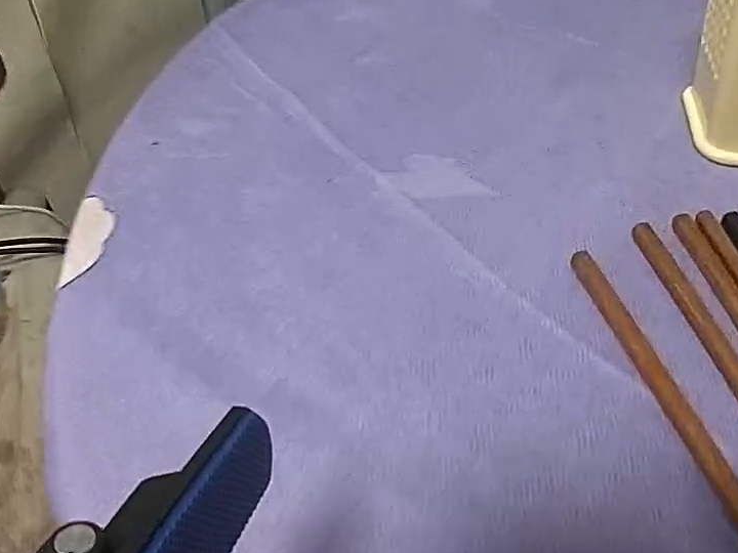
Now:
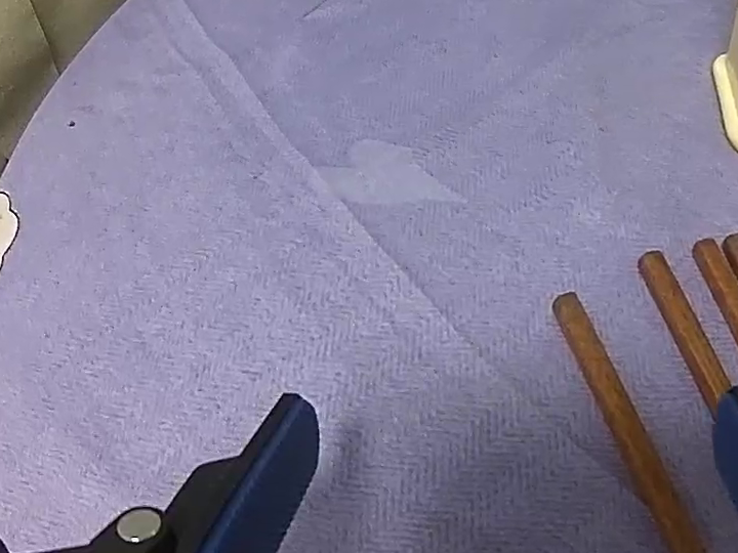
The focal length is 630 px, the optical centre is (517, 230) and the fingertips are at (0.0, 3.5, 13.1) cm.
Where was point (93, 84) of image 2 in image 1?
[170, 113]
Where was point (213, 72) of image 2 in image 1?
[280, 104]
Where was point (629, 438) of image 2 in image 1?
[634, 345]
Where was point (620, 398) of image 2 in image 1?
[625, 318]
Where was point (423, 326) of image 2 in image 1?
[474, 277]
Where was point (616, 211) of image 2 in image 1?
[613, 198]
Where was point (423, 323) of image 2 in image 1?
[474, 275]
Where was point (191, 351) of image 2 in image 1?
[290, 303]
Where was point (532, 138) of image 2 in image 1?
[547, 151]
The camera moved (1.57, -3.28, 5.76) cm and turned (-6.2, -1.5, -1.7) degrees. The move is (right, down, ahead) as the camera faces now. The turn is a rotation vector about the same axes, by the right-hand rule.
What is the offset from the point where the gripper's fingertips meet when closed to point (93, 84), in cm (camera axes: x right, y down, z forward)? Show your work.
Same point in image 1: (170, 113)
Lens distortion: too large to triangulate
Estimated depth: about 22.7 cm
Right of the camera: about -18.8 cm
Down from the camera: about -6.5 cm
Offset = (right, down, depth) - fingertips = (-18.8, -6.5, 22.7) - (0.0, 3.5, 13.1) = (-18.8, -10.0, 9.6) cm
Would the fingertips close on that exact spot? no
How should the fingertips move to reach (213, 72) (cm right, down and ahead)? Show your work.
Same point in image 1: (280, 104)
Lens distortion: too large to triangulate
Estimated depth: about 23.0 cm
Right of the camera: about -12.4 cm
Down from the camera: about -6.5 cm
Offset = (right, down, depth) - fingertips = (-12.4, -6.5, 23.0) - (0.0, 3.5, 13.1) = (-12.4, -10.0, 9.9) cm
Would the fingertips close on that exact spot? no
